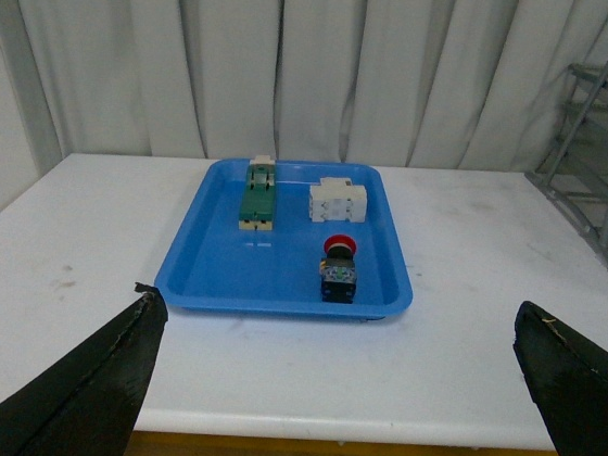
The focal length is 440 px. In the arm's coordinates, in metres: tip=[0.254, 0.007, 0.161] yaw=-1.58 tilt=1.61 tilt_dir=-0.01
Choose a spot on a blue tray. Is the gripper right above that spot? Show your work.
Blue tray: at (220, 267)
Going straight down, the gripper lands: below the image
Error right in the image ≈ -0.086 m
Error up in the image ≈ 0.338 m
Image right, in the arm's axes = (cos(yaw), sin(yaw)) = (cos(-1.58), sin(-1.58)) = (-0.009, -1.000)
Image up, in the arm's axes = (-sin(yaw), cos(yaw)) = (1.000, -0.009)
Move = error right × image right + error up × image up = -0.086 × (-0.009, -1.000) + 0.338 × (1.000, -0.009) = (0.339, 0.083) m
Target = tip + move = (0.254, 0.007) + (0.339, 0.083) = (0.593, 0.090) m
Distance to move = √(0.339² + 0.083²) = 0.349 m
Lined up (within 0.02 m)? 0.349 ≥ 0.02, so no
